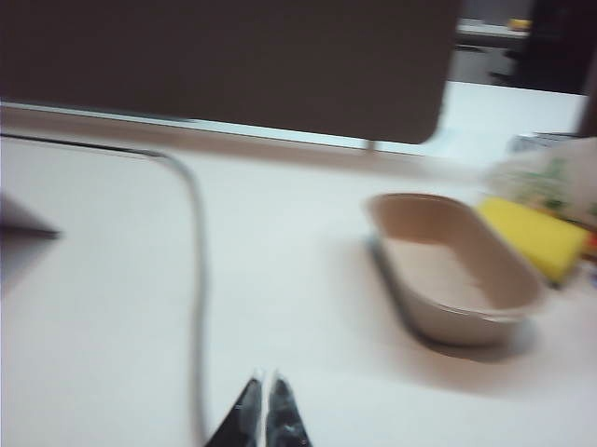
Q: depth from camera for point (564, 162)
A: 45.7 centimetres
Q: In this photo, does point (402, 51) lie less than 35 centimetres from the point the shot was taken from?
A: no
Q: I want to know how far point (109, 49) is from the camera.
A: 65.6 centimetres
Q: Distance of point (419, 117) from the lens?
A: 64.9 centimetres
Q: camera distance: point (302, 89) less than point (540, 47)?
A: yes
